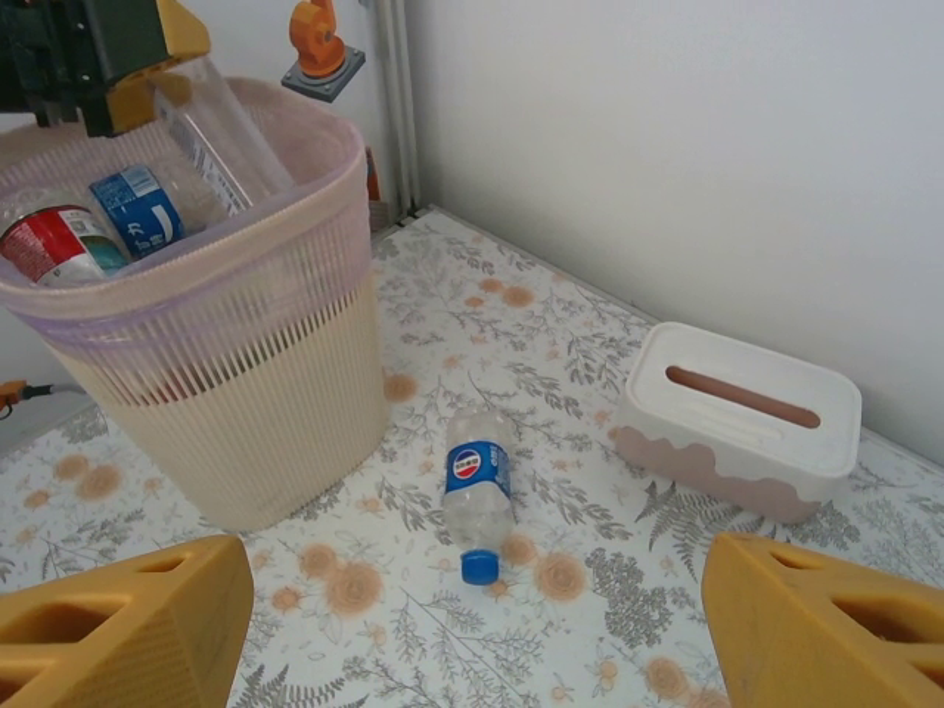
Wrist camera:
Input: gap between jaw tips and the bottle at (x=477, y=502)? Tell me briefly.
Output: 15.6 inches in a straight line.
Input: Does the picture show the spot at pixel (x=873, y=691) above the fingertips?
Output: No.
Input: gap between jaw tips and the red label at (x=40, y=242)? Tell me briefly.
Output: 16.4 inches in a straight line.
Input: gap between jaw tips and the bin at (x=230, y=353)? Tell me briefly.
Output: 12.6 inches in a straight line.
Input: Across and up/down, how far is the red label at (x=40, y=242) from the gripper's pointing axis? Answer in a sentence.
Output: You'd move 11.2 inches to the left and 1.2 inches down.
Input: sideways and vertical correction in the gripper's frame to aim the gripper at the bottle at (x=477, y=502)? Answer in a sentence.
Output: The alignment correction needed for the bottle at (x=477, y=502) in the gripper's frame is 0.1 inches to the right and 9.9 inches down.
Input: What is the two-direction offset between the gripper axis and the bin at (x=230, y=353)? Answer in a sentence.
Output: To center the bin at (x=230, y=353) on the tool axis, the gripper moves 6.1 inches to the left and 3.6 inches down.
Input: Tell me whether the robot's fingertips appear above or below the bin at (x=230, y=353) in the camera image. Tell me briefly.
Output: The robot's fingertips appear below the bin at (x=230, y=353) in the camera image.
